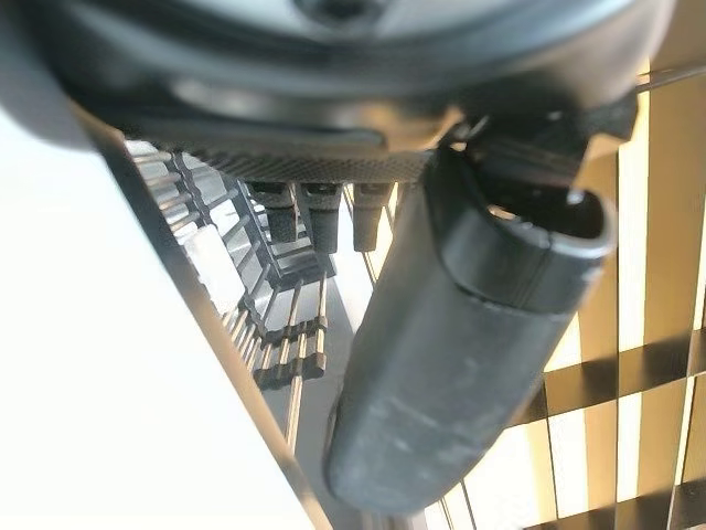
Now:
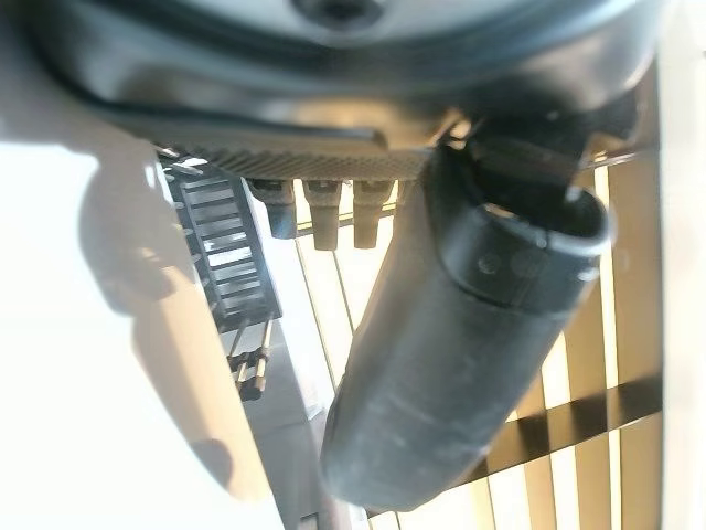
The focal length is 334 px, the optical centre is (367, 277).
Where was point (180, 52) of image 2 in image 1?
moved
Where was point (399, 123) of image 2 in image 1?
moved
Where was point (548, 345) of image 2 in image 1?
on the gripper
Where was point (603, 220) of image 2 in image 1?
on the gripper
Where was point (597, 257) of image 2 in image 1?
on the gripper
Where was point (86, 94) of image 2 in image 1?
on the gripper
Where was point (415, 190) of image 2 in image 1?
on the gripper
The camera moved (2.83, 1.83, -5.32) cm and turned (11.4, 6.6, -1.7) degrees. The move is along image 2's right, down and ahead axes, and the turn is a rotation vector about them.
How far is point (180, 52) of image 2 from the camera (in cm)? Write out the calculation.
Match in image 1: it moved, so can't triangulate
Estimated depth ≈ 5.3 cm
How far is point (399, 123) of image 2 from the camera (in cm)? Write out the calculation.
Match in image 1: it moved, so can't triangulate
Estimated depth ≈ 6.2 cm
